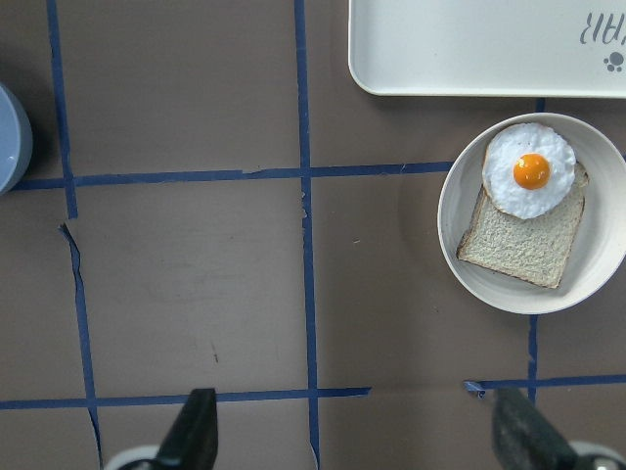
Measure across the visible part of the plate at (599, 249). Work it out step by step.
True span ≈ 19.8 cm
Edges: (531, 114), (531, 313)
Apparent span = 313 − 114 = 199 px
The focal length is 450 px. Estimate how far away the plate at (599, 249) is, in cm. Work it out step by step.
Distance from the camera = focal length × true span / apparent span = 450 × 19.8 / 199 = 44.8 cm
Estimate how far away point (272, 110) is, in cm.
45.7
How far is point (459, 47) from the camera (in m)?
0.450
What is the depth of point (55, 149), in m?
0.458
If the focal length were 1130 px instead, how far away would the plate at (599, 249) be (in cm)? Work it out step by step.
Distance from the camera = focal length × true span / apparent span = 1130 × 19.8 / 199 = 112.4 cm
